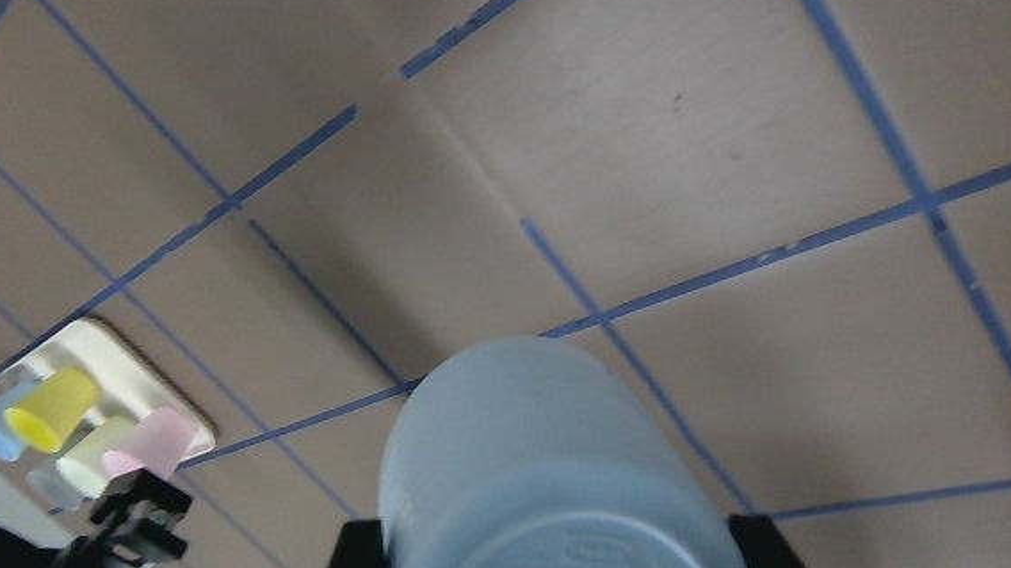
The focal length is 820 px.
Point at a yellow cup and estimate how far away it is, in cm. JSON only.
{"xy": [48, 413], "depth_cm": 98.6}
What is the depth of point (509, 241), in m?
0.635
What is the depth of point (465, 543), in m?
0.124
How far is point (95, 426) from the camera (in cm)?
108.9
